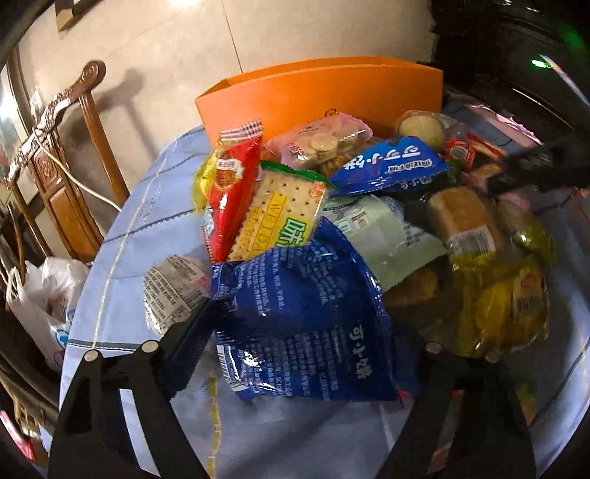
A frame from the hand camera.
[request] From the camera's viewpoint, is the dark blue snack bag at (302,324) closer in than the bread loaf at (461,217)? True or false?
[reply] True
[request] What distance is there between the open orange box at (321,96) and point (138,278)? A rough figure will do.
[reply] About 29 cm
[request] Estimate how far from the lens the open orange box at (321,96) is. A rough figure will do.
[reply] About 23 cm
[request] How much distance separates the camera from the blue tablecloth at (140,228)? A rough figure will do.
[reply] About 26 cm
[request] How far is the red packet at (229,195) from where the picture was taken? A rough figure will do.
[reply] About 14 cm
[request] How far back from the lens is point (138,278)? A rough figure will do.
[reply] About 20 cm
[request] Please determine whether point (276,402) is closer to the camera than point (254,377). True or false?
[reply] False
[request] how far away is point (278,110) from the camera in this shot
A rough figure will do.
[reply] About 24 cm
